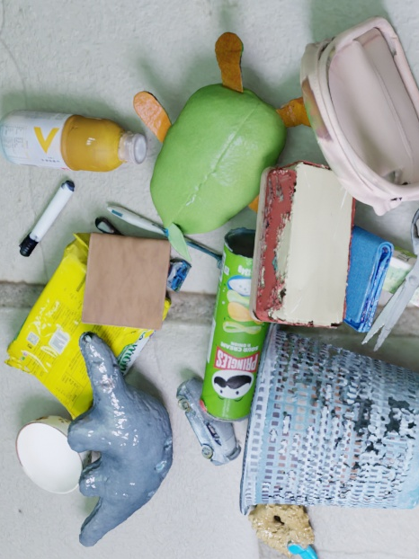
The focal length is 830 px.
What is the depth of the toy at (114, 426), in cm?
109.2
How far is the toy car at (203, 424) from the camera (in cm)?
106.8
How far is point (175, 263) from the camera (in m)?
1.037
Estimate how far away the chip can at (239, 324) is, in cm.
97.8
